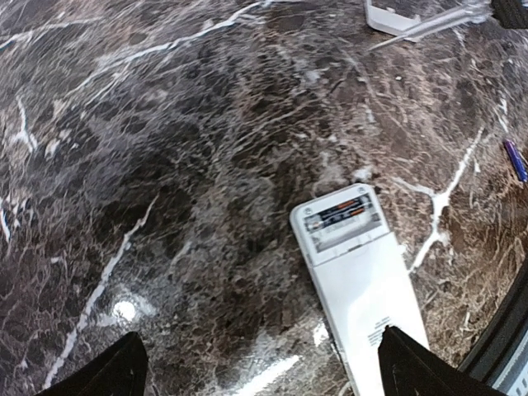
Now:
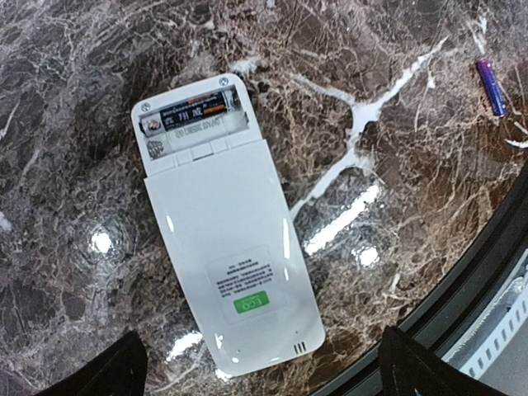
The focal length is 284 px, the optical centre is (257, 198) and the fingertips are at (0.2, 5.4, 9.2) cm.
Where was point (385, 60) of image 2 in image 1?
[448, 157]
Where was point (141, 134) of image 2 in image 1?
[305, 233]
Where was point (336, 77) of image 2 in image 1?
[420, 176]
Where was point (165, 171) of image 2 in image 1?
[330, 260]
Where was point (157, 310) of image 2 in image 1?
[308, 368]
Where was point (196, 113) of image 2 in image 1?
[346, 215]
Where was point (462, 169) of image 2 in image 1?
[502, 228]
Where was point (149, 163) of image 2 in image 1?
[316, 255]
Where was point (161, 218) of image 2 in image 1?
[329, 296]
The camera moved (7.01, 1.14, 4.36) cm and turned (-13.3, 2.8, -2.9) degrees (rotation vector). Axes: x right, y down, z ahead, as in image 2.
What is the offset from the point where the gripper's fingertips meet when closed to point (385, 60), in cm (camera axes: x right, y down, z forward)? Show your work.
Same point in image 1: (448, 157)
Lens distortion: too large to triangulate
Depth by eye ≈ 13.8 cm
Right of the camera ≈ 7.4 cm
Down from the camera ≈ -7.9 cm
Offset = (right, down, depth) - fingertips = (7.4, -7.9, 13.8) - (0.2, 5.4, 9.2) = (7.2, -13.3, 4.6) cm
Between the fingers? no
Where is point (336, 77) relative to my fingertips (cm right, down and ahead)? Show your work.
Same point in image 1: (420, 176)
Lens distortion: too large to triangulate
Depth by eye ≈ 13.5 cm
Right of the camera ≈ 4.1 cm
Down from the camera ≈ -6.4 cm
Offset = (right, down, depth) - fingertips = (4.1, -6.4, 13.5) - (0.2, 5.4, 9.2) = (3.9, -11.8, 4.3) cm
Between the fingers? no
